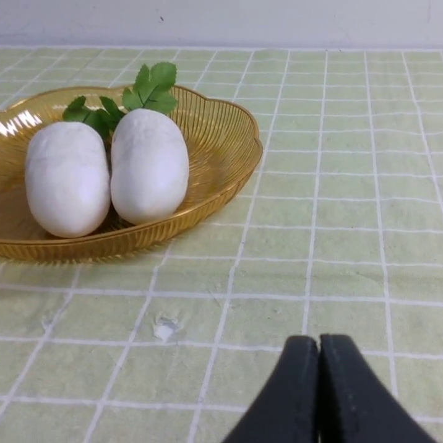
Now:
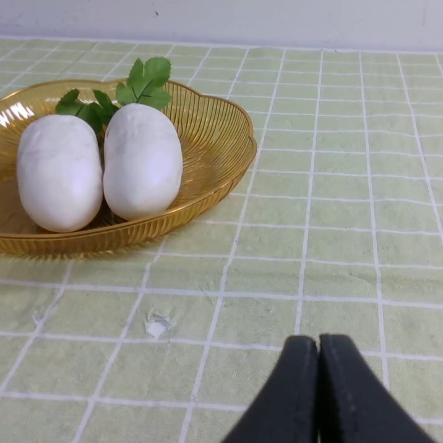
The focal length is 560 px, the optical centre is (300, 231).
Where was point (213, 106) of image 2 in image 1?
[219, 109]
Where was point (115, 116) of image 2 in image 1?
[121, 122]
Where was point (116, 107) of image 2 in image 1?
[123, 113]
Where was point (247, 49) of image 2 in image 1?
[252, 52]
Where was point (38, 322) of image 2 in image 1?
[47, 326]
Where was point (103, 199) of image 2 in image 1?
[110, 204]
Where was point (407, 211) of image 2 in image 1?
[413, 210]
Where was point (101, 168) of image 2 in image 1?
[108, 173]
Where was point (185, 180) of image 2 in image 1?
[192, 184]
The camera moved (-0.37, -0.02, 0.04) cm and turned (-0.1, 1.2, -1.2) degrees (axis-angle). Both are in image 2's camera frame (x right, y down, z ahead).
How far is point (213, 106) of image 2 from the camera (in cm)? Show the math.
In image 1: (219, 109)
Lens distortion: small
Corrected for the turn = (219, 109) rotated by (0.1, -1.2, 1.2) degrees = (210, 106)
Disparity in x = 210 - 213 = -3 px, too small to triangulate
Depth ≈ 48.8 cm
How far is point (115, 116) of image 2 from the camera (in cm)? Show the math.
In image 1: (121, 122)
Lens distortion: small
Corrected for the turn = (121, 122) rotated by (0.1, -1.2, 1.2) degrees = (110, 116)
Disparity in x = 110 - 115 = -5 px, too small to triangulate
Depth ≈ 42.7 cm
